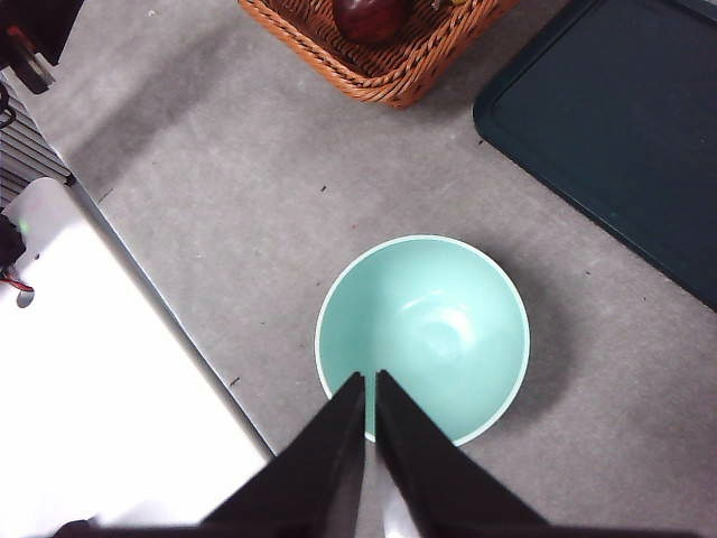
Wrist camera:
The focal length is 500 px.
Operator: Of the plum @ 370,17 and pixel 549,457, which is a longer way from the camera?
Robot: The plum @ 370,17 is further away.
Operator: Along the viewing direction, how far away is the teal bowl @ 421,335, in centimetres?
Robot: Maybe 33.5 cm.
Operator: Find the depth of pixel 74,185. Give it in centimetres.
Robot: Approximately 47.7 cm.
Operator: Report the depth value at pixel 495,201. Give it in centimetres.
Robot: 34.7 cm.
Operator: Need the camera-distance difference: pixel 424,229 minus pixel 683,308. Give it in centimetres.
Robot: It's 6.4 cm deeper.
